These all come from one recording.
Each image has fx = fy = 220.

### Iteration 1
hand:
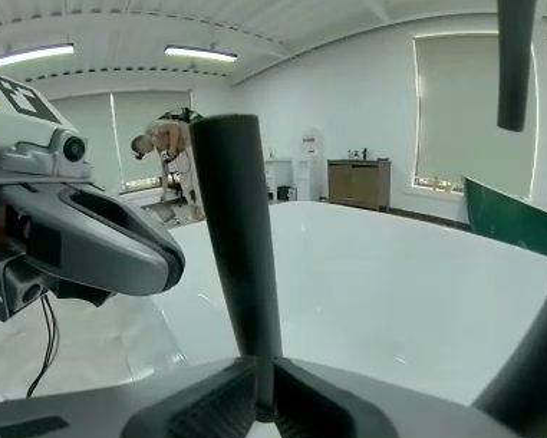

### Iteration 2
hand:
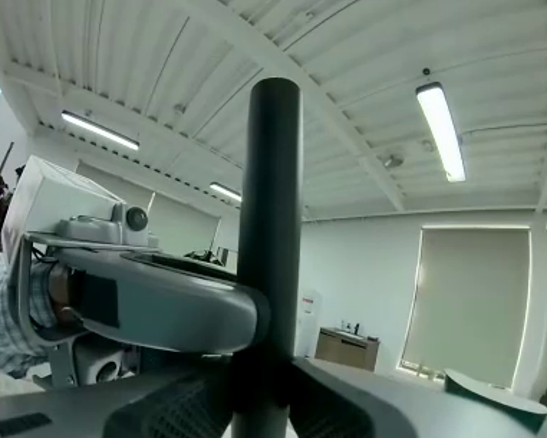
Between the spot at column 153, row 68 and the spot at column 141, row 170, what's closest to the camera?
Should be the spot at column 153, row 68.

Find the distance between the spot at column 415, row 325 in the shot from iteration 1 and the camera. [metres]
The camera is 0.55 m from the spot at column 415, row 325 in the shot from iteration 1.

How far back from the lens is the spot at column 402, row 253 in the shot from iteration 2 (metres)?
The camera is 3.05 m from the spot at column 402, row 253 in the shot from iteration 2.

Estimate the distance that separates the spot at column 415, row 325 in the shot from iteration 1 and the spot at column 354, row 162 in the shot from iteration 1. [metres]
Just about 2.83 m.

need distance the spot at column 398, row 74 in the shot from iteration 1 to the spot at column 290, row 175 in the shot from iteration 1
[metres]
I get 2.52 m.

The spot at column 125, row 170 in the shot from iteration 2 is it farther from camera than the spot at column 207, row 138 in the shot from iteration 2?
yes

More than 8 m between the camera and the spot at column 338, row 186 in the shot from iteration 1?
no

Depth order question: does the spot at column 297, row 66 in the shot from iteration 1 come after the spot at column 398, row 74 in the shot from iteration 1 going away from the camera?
yes

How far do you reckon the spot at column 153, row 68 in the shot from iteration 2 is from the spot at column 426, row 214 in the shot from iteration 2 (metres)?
roughly 4.02 m

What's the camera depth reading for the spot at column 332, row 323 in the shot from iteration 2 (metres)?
Roughly 3.35 m from the viewpoint.

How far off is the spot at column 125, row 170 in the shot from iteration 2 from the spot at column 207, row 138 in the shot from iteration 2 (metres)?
Looks like 2.42 m.

